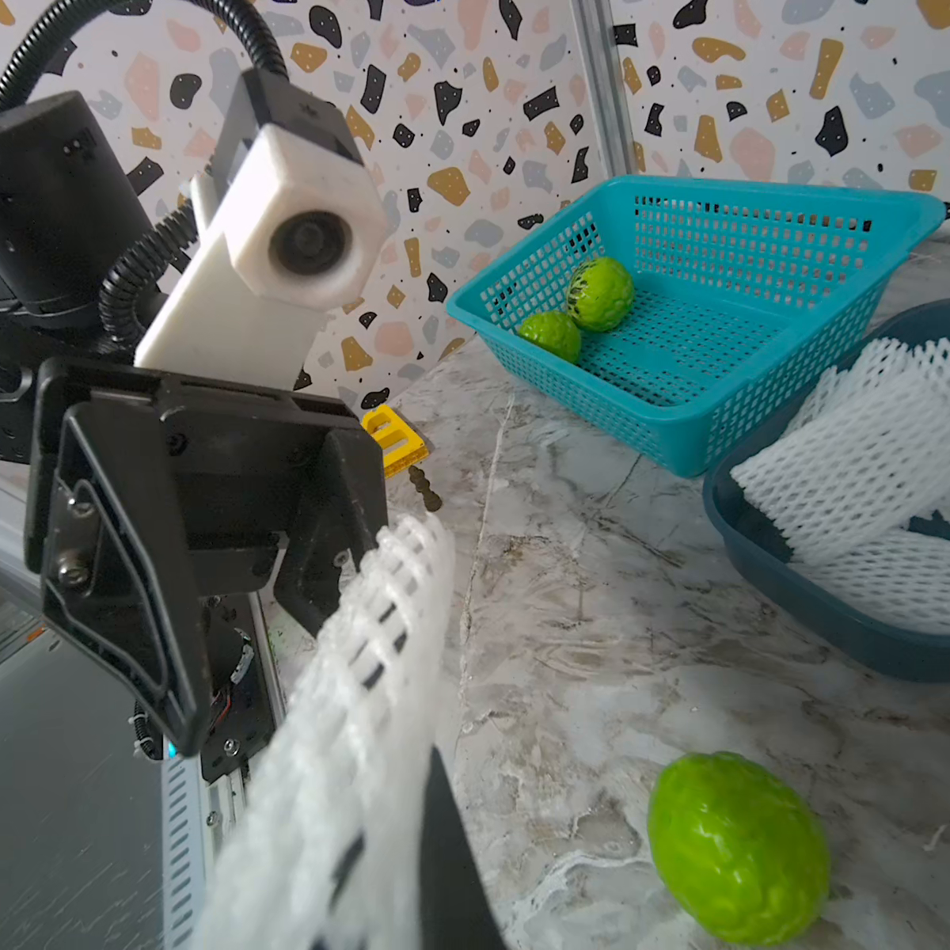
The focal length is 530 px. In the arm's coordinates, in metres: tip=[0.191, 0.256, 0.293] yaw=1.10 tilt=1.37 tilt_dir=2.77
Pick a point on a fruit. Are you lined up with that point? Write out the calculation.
Fruit: pixel (732, 829)
Where the gripper would land, going straight down: below the picture
Error right in the picture ≈ 0.058 m
Error up in the picture ≈ 0.049 m
Picture right, in the arm's axes = (cos(yaw), sin(yaw)) = (cos(1.10), sin(1.10)) = (0.454, 0.891)
Picture up, in the arm's axes = (-sin(yaw), cos(yaw)) = (-0.891, 0.454)
Move = error right × picture right + error up × picture up = 0.058 × (0.454, 0.891) + 0.049 × (-0.891, 0.454) = (-0.017, 0.074) m
New position = tip + move = (0.191, 0.256) + (-0.017, 0.074) = (0.174, 0.330) m
Length of the move = √((-0.017)² + 0.074²) = 0.076 m
Lined up (within 0.02 m)? 0.076 ≥ 0.02, so no
